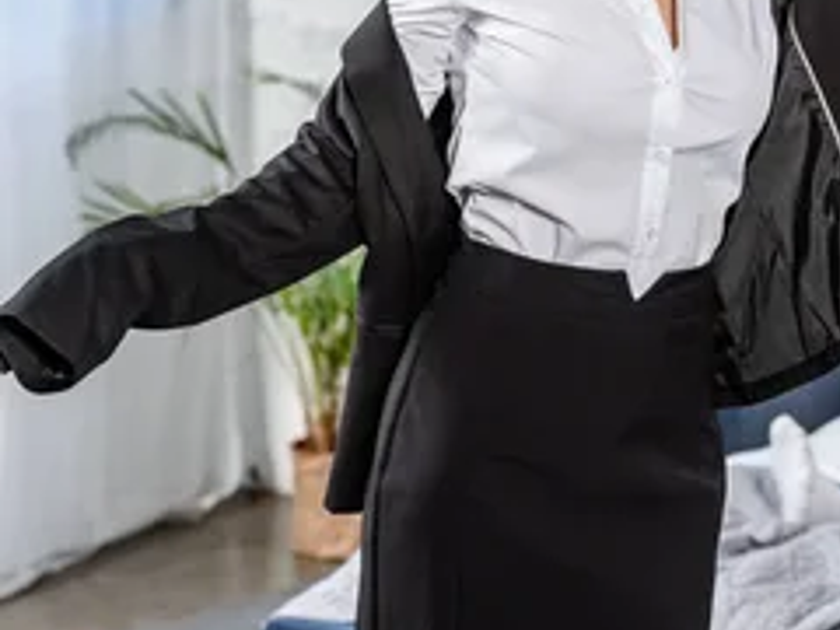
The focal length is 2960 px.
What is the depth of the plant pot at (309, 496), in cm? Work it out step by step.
Edge pixels: (327, 450), (323, 565)
Actual size: about 16.9 cm
Apparent size = sqrt((327 - 323)^2 + (565 - 450)^2) = 115 px
Depth = focal length * actual size / apparent size = 2960 * 16.9 / 115 = 435.0 cm
